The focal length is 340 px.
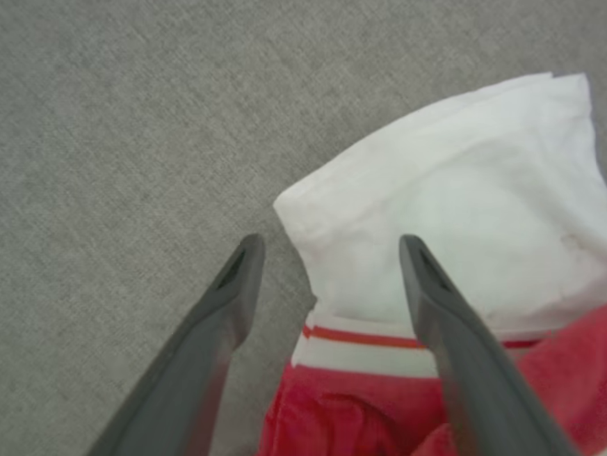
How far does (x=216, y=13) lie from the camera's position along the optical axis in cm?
12.3

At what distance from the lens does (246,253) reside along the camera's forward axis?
0.323ft

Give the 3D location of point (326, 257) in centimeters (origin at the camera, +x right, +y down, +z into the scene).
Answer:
(0.9, 1.1, 12.4)

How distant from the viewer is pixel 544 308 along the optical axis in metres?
0.134

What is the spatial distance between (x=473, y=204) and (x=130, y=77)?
0.137 m

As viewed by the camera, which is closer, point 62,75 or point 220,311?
point 220,311

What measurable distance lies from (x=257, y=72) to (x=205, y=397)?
0.107 metres

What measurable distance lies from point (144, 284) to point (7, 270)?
0.050 metres

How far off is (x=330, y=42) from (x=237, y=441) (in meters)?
0.158

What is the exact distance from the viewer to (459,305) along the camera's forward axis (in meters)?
0.077

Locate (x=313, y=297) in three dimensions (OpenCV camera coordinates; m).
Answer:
(0.004, 0.027, 0.130)

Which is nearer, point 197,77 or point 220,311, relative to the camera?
point 220,311

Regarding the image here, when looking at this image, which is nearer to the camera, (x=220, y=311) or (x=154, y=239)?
(x=220, y=311)

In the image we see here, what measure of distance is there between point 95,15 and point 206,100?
0.048 metres

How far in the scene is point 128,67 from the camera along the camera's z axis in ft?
0.401

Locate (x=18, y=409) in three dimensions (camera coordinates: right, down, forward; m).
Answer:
(-0.111, 0.071, 0.135)

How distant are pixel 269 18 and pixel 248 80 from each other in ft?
0.080

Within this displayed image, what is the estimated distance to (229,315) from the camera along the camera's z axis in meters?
0.081

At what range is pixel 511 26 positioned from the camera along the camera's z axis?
0.133 metres

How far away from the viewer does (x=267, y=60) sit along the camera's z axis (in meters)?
0.125

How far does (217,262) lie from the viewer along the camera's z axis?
0.420 feet
